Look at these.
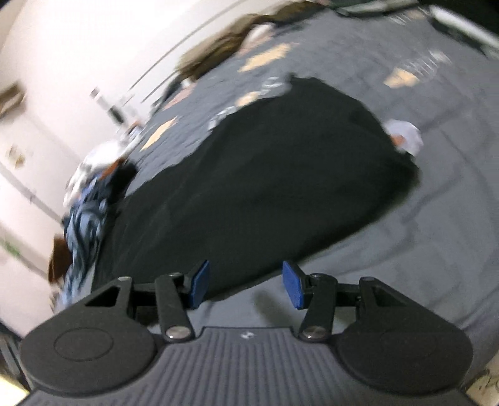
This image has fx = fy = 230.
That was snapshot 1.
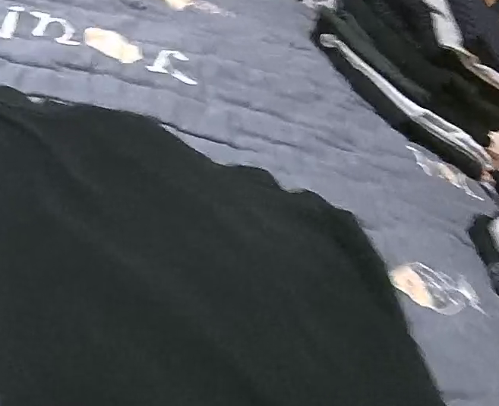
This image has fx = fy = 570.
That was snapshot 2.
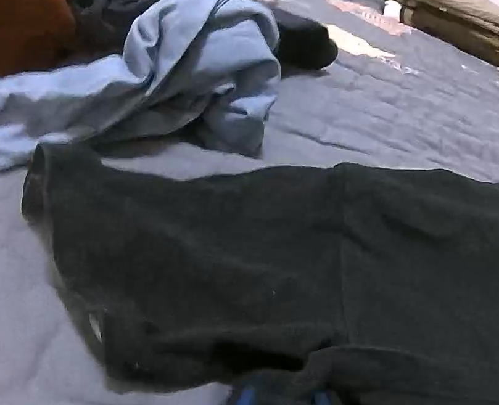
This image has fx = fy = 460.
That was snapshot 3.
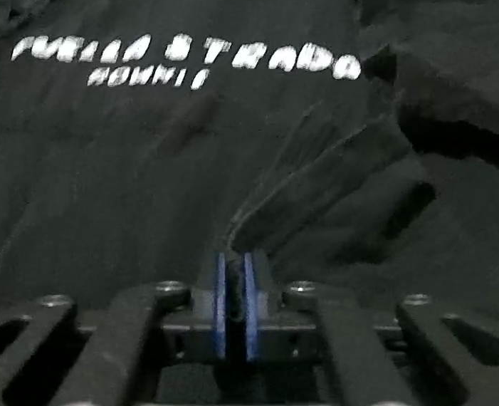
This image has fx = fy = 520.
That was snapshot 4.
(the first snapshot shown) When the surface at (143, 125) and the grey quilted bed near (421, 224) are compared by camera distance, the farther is the surface at (143, 125).
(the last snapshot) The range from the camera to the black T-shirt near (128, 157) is 22.9 centimeters.
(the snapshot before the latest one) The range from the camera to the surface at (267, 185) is 27.6 centimeters.
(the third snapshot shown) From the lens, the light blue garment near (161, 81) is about 29.5 centimeters away.
